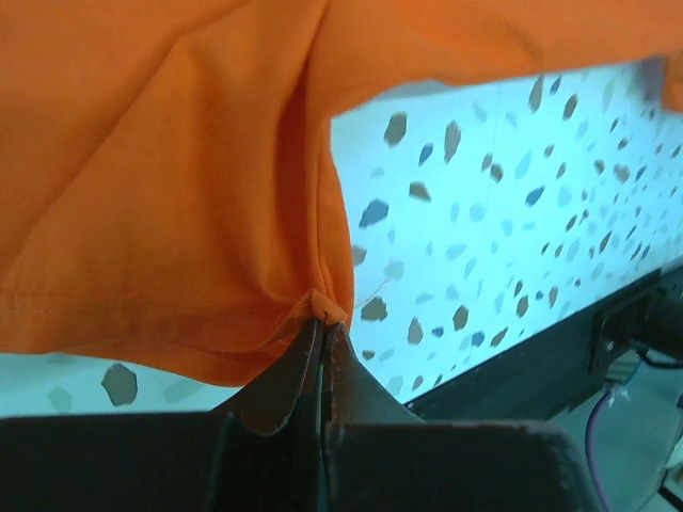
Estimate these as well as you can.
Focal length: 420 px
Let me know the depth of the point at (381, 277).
228 millimetres.
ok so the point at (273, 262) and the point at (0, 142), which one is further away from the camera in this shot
The point at (273, 262).
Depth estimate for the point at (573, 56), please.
241 millimetres.
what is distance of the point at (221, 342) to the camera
167 millimetres.
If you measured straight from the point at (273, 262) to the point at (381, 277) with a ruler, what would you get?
78 millimetres.
